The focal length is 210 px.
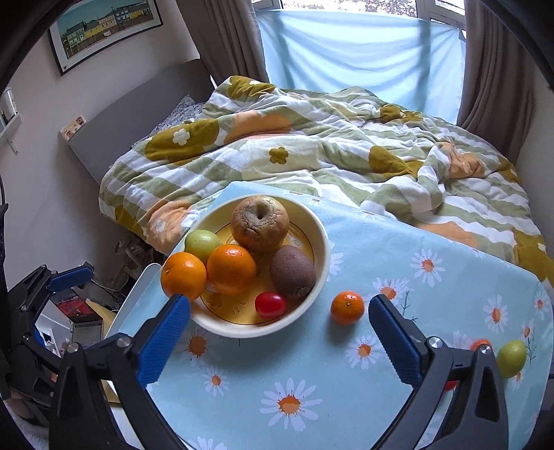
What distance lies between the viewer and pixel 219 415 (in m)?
0.17

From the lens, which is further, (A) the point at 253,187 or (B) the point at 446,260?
(A) the point at 253,187

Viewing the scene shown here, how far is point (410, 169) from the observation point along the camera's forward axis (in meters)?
0.54

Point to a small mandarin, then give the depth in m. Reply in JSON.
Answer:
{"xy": [347, 307], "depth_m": 0.201}

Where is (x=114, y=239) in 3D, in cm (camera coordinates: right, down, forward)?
(-100.1, 1.7, 102.6)

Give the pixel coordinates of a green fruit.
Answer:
[511, 358]

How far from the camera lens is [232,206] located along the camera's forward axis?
0.32m

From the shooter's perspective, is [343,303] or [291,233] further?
[291,233]

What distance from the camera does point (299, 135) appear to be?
0.69m

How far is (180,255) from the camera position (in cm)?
21.9

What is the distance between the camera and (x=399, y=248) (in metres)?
0.26

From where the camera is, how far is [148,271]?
0.27m

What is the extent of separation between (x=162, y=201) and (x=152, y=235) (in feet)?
0.43

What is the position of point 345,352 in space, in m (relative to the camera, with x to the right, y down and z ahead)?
(0.075, 0.127, 0.200)

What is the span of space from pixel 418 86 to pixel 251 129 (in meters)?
1.09

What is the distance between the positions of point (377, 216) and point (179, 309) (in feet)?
0.98

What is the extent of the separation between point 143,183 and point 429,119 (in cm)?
132.9

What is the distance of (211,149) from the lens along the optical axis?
777mm

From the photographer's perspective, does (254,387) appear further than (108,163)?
No
